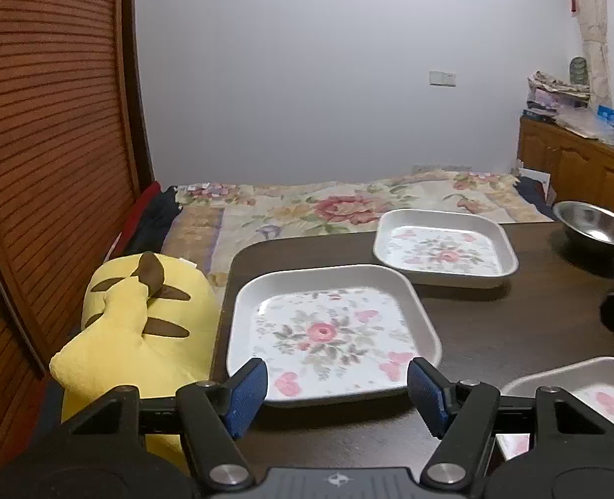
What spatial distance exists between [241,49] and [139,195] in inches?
45.68

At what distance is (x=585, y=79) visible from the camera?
170.4 cm

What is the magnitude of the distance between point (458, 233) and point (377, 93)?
5.986 feet

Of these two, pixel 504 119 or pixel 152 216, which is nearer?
pixel 152 216

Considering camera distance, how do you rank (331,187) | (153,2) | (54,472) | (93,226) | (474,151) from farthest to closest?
(474,151) > (153,2) > (331,187) > (93,226) > (54,472)

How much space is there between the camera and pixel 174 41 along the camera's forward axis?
1.77m

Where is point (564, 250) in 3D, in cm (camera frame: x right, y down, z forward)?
(32.4, -0.5, 38.6)

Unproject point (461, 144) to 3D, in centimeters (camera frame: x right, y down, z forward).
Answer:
(97.0, -68.7, 214.7)

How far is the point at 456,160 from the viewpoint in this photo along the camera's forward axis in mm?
2198

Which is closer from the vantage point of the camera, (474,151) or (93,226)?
(93,226)

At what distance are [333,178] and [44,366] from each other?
1887 millimetres

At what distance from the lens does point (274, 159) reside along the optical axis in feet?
7.04

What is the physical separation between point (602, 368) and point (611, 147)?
1.76 meters

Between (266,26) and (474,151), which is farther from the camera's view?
(474,151)

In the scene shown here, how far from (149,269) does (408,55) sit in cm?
198.2

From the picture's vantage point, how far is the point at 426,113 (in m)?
2.06

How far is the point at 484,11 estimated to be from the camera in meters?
1.74

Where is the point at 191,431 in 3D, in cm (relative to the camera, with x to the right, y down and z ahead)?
(-2.6, 3.9, 7.2)

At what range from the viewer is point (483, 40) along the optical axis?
1.82 metres

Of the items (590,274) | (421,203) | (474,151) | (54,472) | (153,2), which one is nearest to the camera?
(54,472)

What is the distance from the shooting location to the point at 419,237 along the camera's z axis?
420 mm

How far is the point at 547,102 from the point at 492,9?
2.244 ft

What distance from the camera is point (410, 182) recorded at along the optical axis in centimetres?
141.6
